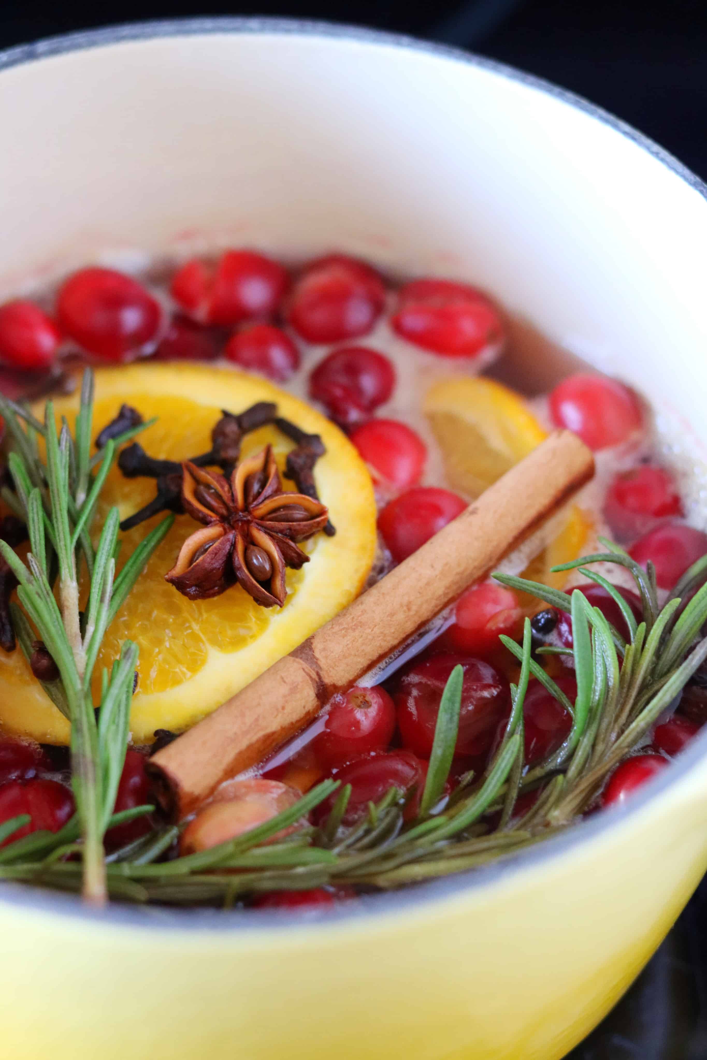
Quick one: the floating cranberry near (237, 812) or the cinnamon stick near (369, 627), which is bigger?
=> In actual size, the bigger of the cinnamon stick near (369, 627) and the floating cranberry near (237, 812) is the cinnamon stick.
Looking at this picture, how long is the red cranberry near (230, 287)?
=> The real-world length of the red cranberry near (230, 287) comes to approximately 0.021 metres.
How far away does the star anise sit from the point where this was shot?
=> The star anise sits 0.225 metres from the camera.
